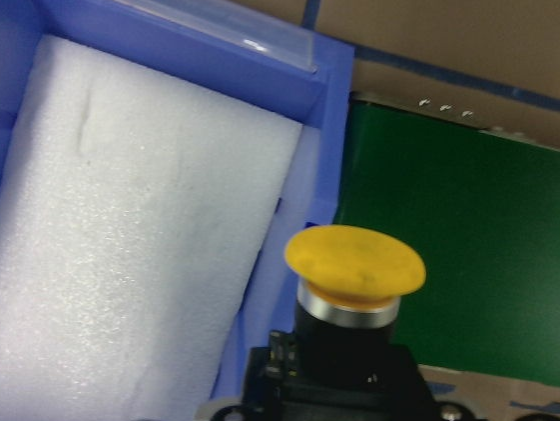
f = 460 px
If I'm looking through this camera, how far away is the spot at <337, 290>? 13.4 centimeters
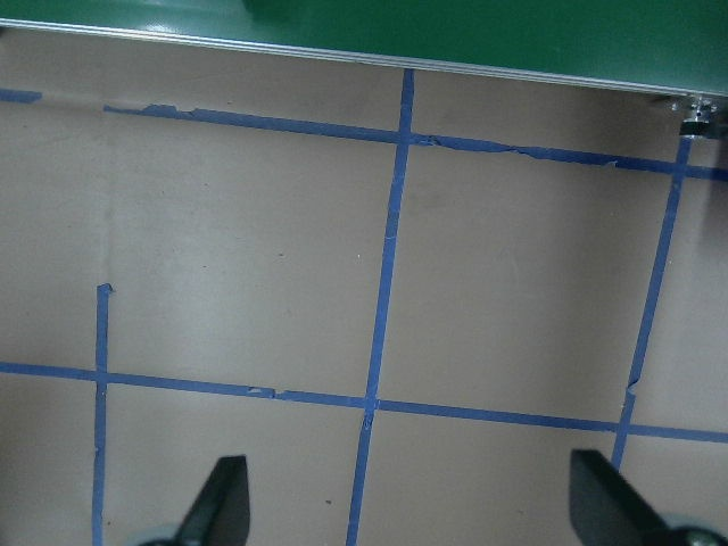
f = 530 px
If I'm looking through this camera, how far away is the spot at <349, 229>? 45.8 centimeters
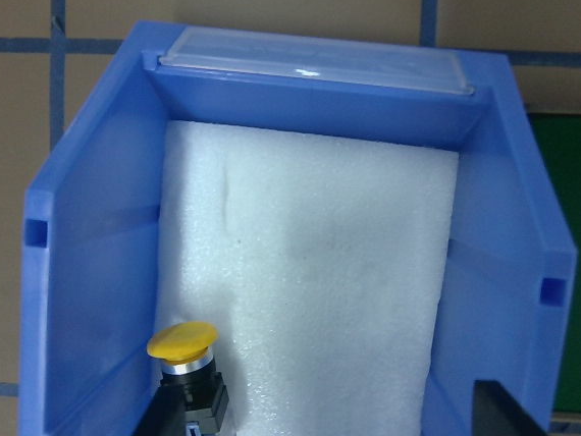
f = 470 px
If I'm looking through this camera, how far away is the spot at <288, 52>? 24.5 centimeters
